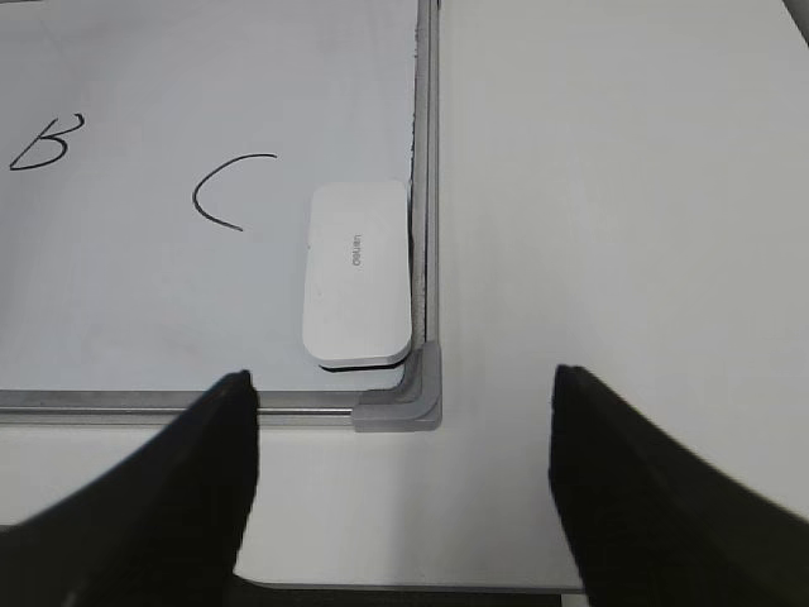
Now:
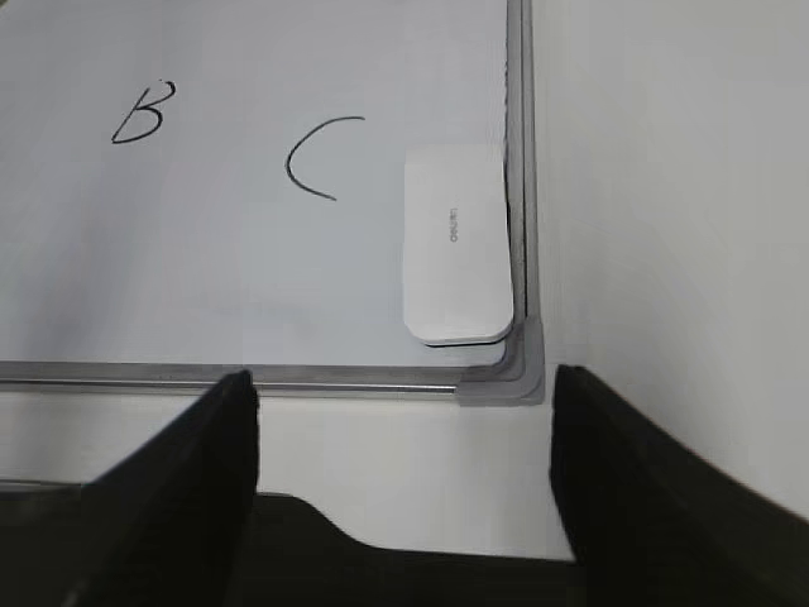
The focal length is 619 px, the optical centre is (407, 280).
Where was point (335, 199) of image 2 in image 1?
[242, 230]
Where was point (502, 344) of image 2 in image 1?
[400, 367]
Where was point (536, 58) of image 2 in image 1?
[442, 114]
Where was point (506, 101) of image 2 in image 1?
[412, 148]
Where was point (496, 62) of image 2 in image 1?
[404, 114]
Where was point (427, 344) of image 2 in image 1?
[325, 367]
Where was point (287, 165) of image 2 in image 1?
[194, 196]
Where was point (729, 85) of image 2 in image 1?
[611, 145]
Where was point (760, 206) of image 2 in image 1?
[638, 248]
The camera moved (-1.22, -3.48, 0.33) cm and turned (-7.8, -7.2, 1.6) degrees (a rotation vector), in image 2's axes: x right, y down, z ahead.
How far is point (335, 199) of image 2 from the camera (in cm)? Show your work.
Same point in image 1: (242, 230)
Lens distortion: small
Corrected for the turn = (242, 230) rotated by (7.8, 7.2, -1.6) degrees = (318, 150)
Shift in y = 150 - 199 = -49 px
Pixels from centre = 150 - 280 = -130 px
Depth = (focal length * move down - pixels from centre * move ahead) / shift = (619 * (-3.48) - (-130) * 0.33) / (-49) = (-2154.12 - (-42.9)) / (-49) = -2111.22 / (-49) = 43.1 cm
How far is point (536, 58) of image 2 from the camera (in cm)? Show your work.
Same point in image 1: (442, 114)
Lens distortion: small
Corrected for the turn = (442, 114) rotated by (7.8, 7.2, -1.6) degrees = (519, 14)
Shift in y = 14 - 58 = -44 px
Pixels from centre = 14 - 280 = -266 px
Depth = (focal length * move down - pixels from centre * move ahead) / shift = (619 * (-3.48) - (-266) * 0.33) / (-44) = (-2154.12 - (-87.78)) / (-44) = -2066.34 / (-44) = 47.0 cm
